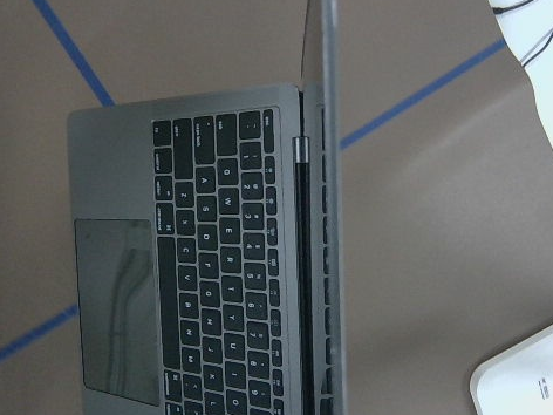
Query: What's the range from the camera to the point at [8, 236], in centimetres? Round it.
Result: 47 centimetres
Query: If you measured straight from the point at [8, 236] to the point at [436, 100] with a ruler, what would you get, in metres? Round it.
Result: 0.42 metres
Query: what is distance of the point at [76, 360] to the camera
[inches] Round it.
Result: 20 inches
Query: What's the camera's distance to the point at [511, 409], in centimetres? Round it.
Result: 60 centimetres
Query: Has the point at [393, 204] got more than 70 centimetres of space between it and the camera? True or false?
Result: False
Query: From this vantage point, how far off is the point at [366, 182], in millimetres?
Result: 538 millimetres
